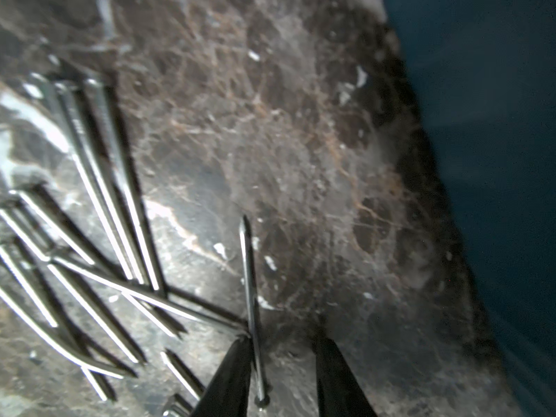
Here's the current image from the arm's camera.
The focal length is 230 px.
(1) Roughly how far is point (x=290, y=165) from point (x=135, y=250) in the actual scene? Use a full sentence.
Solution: The Euclidean distance from point (x=290, y=165) to point (x=135, y=250) measures 6.4 cm.
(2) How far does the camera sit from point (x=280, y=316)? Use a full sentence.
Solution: Measured from the camera, point (x=280, y=316) is 9.4 cm away.
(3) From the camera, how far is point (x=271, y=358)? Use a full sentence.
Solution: The distance from the camera to point (x=271, y=358) is 9.8 cm.
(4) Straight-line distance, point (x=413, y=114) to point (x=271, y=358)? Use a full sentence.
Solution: The distance of point (x=413, y=114) from point (x=271, y=358) is about 10.3 cm.
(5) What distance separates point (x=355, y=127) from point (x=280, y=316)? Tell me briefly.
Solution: Straight-line distance, point (x=355, y=127) to point (x=280, y=316): 7.3 cm.
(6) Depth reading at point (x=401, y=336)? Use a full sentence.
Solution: From where the picture was taken, point (x=401, y=336) is about 9.7 cm away.
